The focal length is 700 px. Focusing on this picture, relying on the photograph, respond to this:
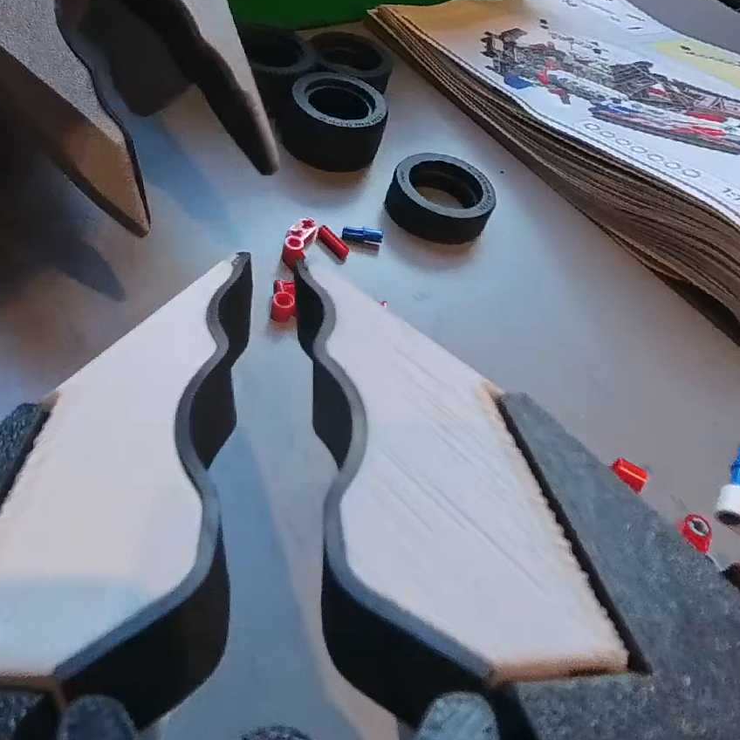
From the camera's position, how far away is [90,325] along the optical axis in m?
0.22

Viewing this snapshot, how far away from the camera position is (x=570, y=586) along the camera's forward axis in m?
0.08

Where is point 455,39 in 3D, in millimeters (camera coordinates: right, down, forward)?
(41, -176, 374)

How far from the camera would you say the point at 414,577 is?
0.244 feet

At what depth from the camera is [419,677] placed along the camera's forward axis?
7.1cm

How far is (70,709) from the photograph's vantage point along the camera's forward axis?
59 millimetres

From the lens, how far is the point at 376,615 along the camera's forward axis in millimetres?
71

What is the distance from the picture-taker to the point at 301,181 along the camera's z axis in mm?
288

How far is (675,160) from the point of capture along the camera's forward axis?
30.8 cm

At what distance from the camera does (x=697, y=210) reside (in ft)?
0.94
